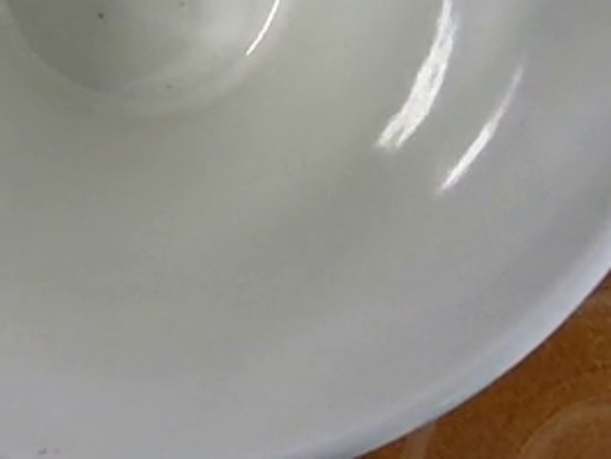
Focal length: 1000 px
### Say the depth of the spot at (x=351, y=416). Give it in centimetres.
Roughly 8.6 cm

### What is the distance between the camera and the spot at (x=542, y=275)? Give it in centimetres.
Roughly 8.8 cm

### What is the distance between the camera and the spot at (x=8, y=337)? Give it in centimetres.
Roughly 8.7 cm

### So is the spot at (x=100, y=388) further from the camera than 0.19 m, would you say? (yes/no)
No

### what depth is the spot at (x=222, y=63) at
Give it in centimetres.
Roughly 13.8 cm

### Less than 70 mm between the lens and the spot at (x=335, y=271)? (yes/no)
No

